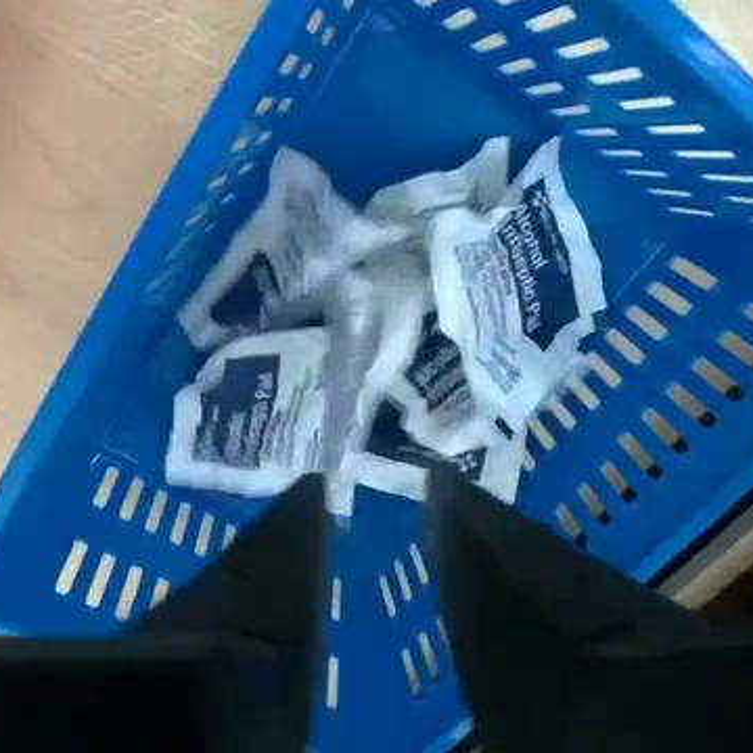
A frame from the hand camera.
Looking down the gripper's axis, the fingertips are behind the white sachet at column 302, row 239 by 2 inches.
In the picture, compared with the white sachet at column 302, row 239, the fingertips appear lower.
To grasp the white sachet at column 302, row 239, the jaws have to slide left.
